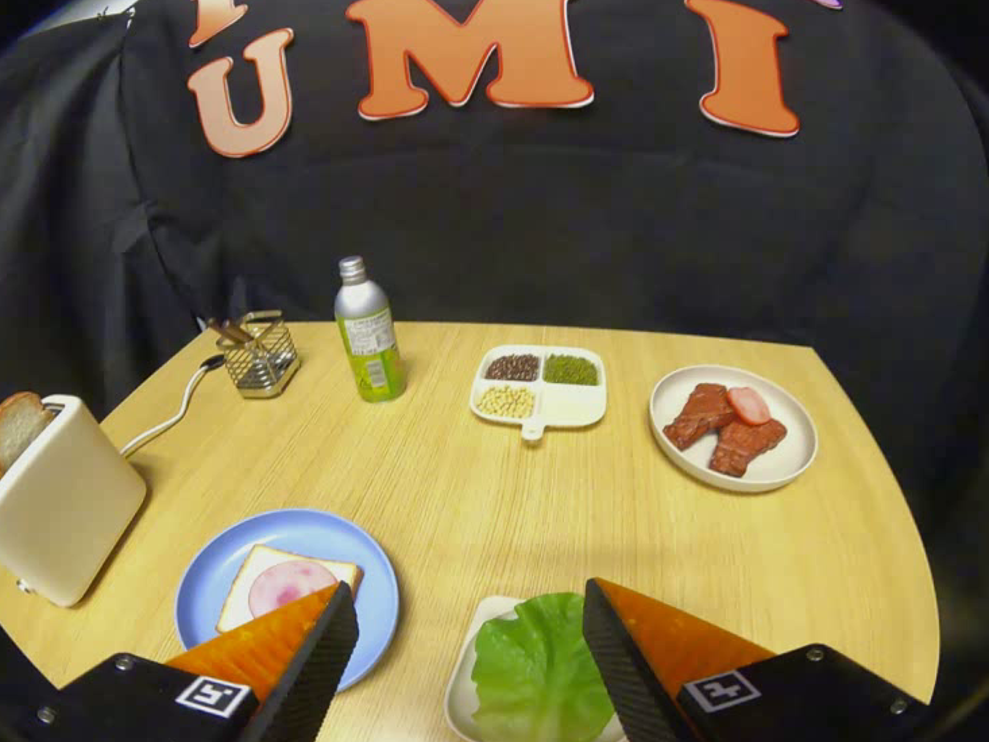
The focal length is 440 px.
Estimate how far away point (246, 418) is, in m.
0.566
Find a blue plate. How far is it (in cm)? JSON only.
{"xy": [306, 532], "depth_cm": 38.0}
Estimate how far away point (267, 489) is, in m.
0.452
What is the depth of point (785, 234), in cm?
49.7
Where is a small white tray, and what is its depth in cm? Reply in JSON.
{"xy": [564, 404], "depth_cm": 51.3}
